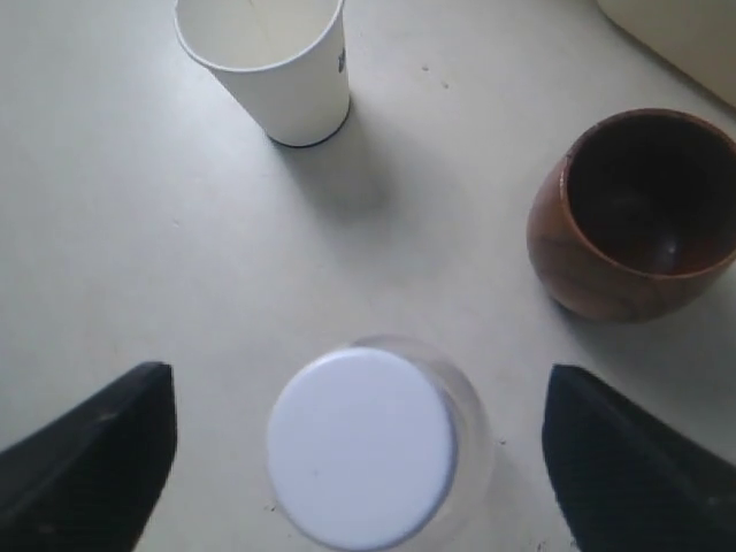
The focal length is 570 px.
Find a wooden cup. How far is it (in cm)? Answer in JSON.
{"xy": [633, 224], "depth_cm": 26.0}
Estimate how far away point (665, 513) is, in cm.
7.8
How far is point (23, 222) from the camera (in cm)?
32.5
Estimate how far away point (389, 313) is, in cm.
27.8
